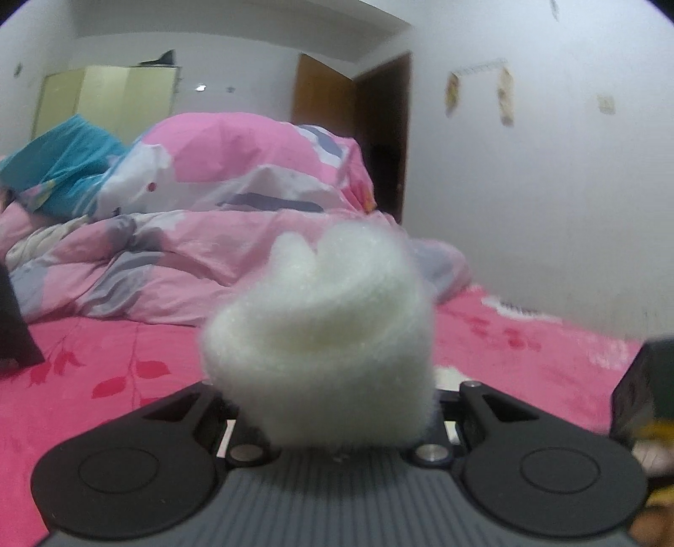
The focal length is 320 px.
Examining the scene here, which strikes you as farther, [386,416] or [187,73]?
[187,73]

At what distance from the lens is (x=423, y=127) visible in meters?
1.930

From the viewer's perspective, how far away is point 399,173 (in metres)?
2.193

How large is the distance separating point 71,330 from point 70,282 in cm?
11.4

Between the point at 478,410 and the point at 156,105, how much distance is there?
2.363m

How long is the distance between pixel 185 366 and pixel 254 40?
2.877 metres

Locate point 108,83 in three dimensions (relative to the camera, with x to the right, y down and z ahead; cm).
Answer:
(-156.8, -138.8, 134.6)

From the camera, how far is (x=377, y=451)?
0.064 metres

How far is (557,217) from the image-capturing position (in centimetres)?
121.0

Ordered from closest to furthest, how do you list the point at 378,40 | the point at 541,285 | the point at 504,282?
1. the point at 541,285
2. the point at 504,282
3. the point at 378,40

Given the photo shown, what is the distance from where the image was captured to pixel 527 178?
1329mm

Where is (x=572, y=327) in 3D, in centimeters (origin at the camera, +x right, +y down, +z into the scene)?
(54.0, 9.4, 57.5)

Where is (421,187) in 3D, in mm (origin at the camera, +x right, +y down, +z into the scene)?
(561, -683, 2022)

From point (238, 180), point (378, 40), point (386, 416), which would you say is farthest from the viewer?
point (378, 40)

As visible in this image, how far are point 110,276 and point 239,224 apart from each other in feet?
0.928

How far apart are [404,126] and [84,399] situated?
2382 mm

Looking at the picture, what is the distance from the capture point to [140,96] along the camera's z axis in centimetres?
152.1

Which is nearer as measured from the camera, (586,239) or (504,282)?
(586,239)

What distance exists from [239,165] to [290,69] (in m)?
2.341

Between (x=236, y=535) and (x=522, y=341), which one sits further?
(x=522, y=341)

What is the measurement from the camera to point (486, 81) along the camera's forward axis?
141.3 cm

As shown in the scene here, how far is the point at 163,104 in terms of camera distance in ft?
5.333

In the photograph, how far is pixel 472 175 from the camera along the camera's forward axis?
1.633 metres
